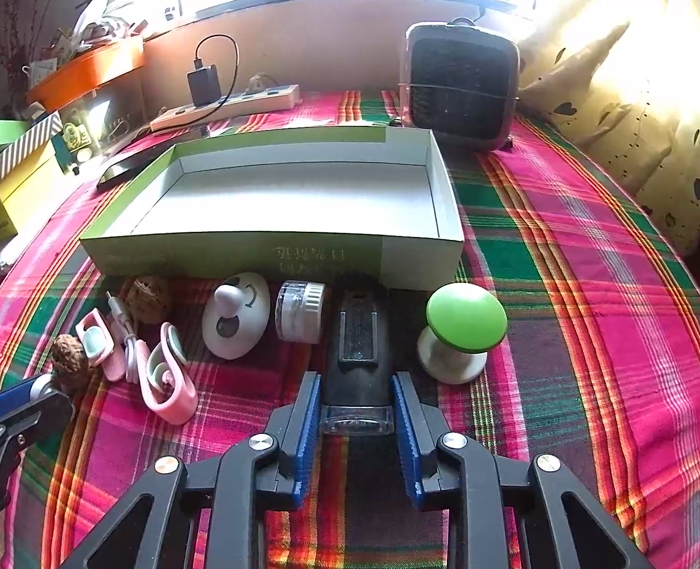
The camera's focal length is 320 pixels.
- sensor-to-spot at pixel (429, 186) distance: 230 millimeters
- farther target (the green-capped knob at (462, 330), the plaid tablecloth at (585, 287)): The plaid tablecloth
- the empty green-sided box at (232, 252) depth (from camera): 153 millimeters
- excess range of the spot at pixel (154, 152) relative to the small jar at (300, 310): 193 millimeters
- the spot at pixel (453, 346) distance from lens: 108 millimeters
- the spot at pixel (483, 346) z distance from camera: 107 millimeters
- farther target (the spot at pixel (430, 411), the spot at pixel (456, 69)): The spot at pixel (456, 69)
